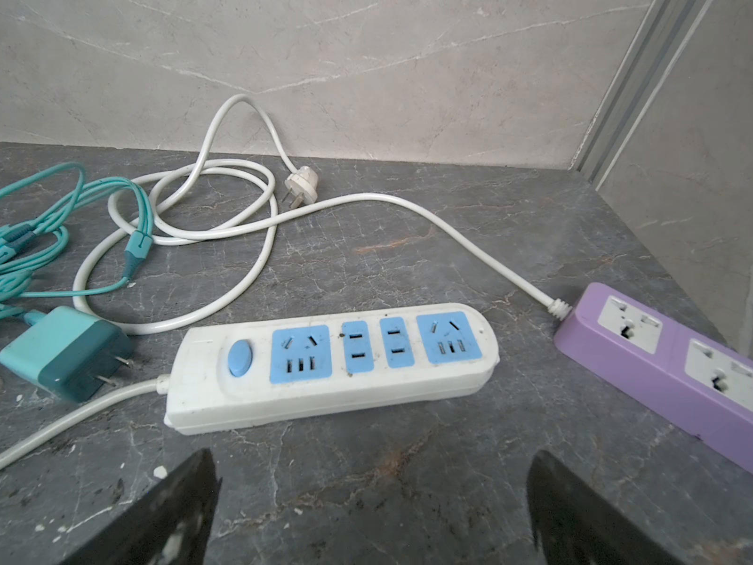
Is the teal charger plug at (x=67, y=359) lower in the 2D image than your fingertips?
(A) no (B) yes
(A) no
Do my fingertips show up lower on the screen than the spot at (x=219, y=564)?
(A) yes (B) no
(B) no
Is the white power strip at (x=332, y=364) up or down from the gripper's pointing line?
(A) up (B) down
(B) down
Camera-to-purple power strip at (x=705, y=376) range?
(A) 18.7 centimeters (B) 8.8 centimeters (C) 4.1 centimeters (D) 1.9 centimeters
(A) 18.7 centimeters
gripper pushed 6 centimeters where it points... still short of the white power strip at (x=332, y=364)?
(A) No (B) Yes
(B) Yes
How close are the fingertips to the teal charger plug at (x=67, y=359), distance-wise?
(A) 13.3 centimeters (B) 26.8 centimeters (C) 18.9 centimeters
(C) 18.9 centimeters
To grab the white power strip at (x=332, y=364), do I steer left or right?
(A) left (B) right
(A) left
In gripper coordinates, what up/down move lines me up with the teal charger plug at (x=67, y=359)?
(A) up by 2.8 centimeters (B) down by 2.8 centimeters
(B) down by 2.8 centimeters
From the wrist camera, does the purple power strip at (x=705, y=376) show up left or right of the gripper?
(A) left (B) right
(B) right
